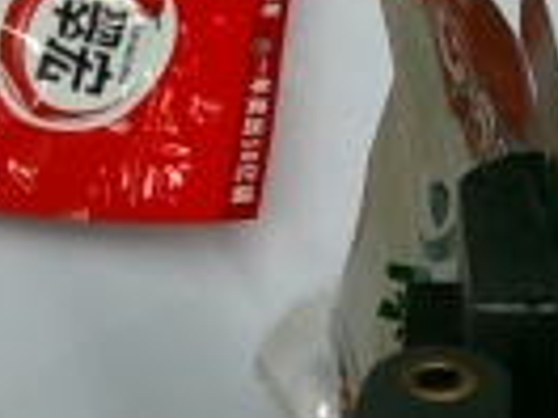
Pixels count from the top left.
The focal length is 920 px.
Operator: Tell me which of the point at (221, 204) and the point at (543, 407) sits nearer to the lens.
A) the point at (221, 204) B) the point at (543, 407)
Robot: B
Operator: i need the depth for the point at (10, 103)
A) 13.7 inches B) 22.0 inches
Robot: A
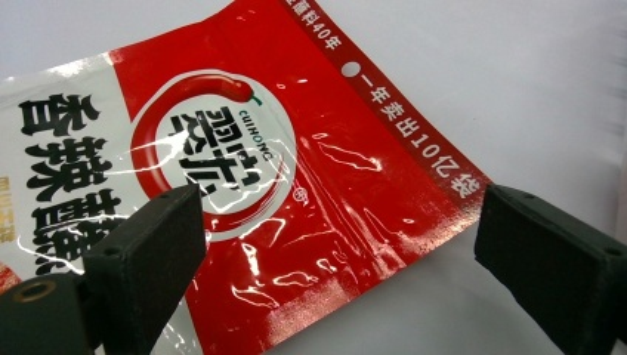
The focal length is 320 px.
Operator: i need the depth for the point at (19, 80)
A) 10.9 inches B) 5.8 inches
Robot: B
